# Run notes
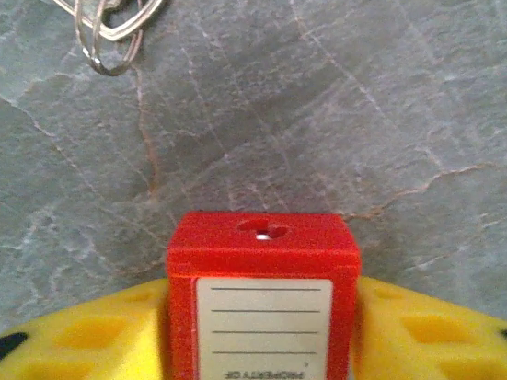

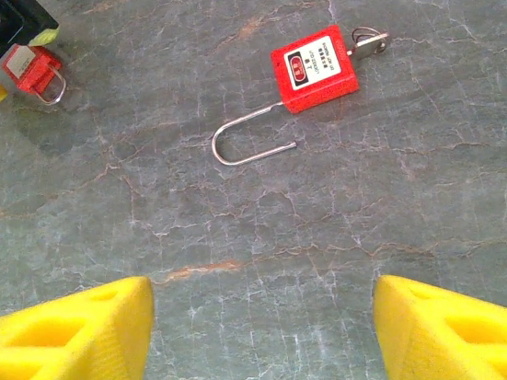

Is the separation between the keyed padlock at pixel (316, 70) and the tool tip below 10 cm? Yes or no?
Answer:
No
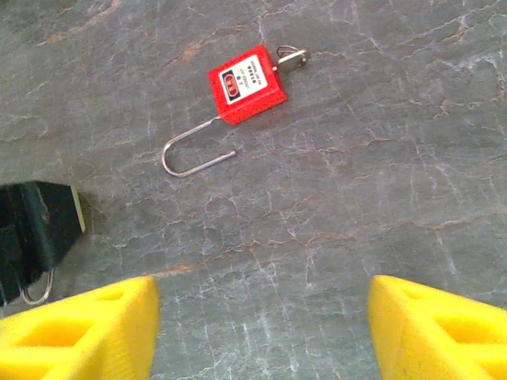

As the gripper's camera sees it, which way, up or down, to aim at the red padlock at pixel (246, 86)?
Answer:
Up
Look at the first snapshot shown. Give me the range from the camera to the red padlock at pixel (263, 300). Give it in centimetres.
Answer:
7.2 cm
